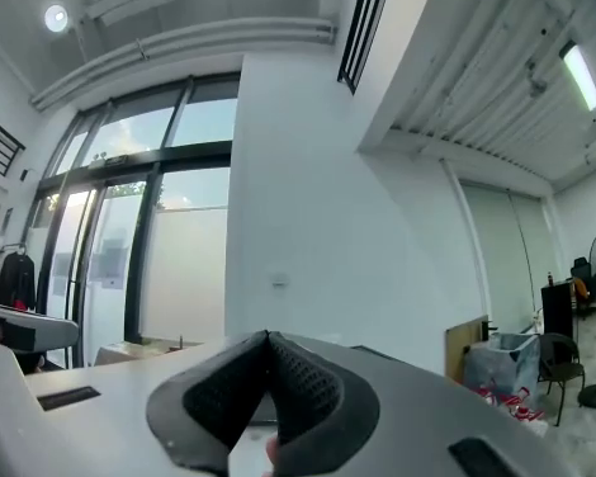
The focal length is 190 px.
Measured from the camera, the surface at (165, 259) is 152.6 centimeters away.
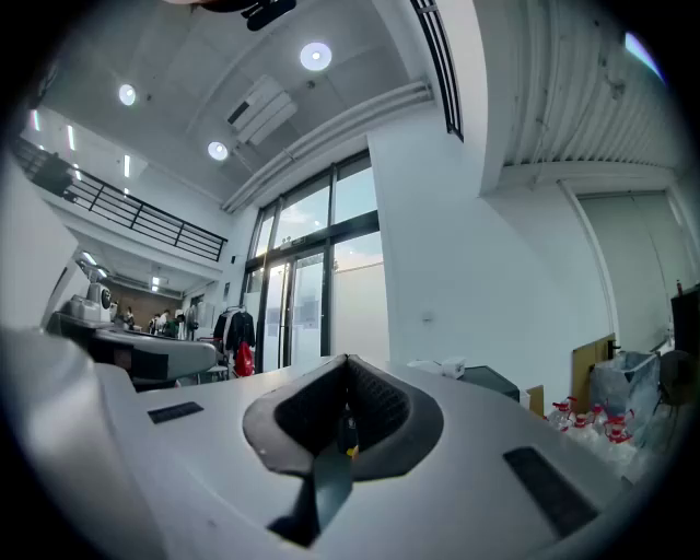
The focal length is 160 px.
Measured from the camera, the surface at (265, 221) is 407.2 centimeters away.
